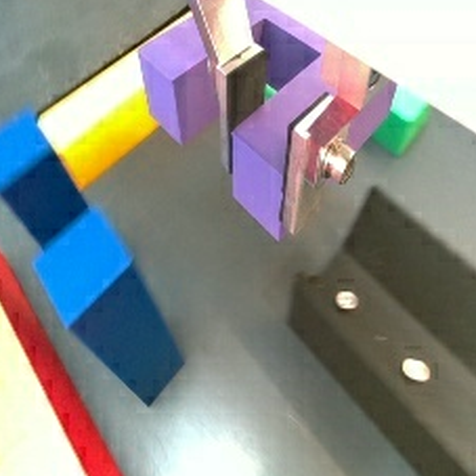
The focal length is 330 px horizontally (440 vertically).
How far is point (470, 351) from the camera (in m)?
0.197
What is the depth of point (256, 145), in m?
0.144
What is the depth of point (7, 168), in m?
0.154
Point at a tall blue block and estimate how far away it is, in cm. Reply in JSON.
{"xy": [95, 286], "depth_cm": 12.6}
